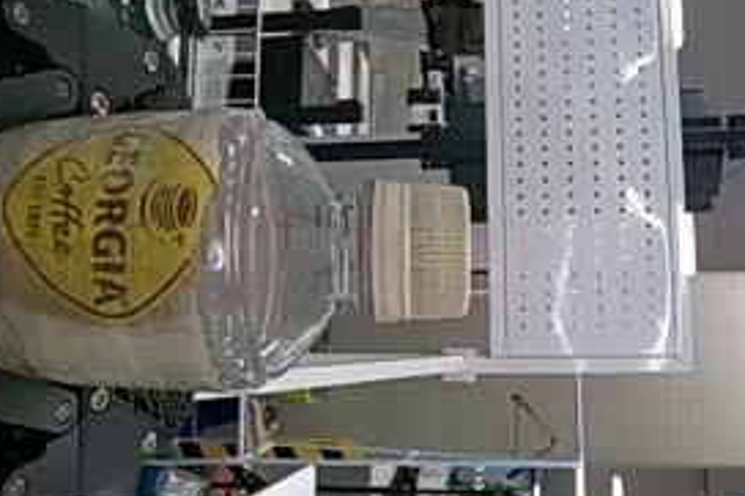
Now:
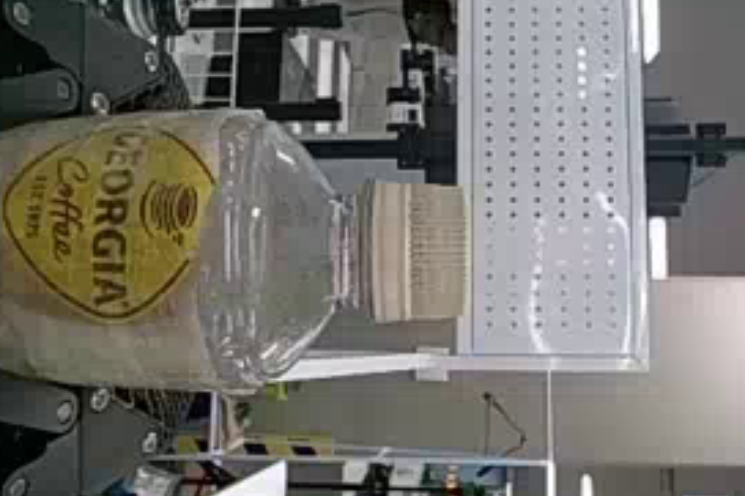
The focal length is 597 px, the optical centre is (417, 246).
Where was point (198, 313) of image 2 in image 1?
moved
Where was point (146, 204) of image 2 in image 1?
moved
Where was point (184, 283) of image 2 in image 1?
moved
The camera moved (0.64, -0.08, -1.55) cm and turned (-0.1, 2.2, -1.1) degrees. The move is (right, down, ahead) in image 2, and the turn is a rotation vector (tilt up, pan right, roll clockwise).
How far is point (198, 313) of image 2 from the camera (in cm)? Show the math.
Same point in image 1: it moved, so can't triangulate
Depth ≈ 10.3 cm
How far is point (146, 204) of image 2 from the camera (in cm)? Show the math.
Same point in image 1: it moved, so can't triangulate
Depth ≈ 10.2 cm
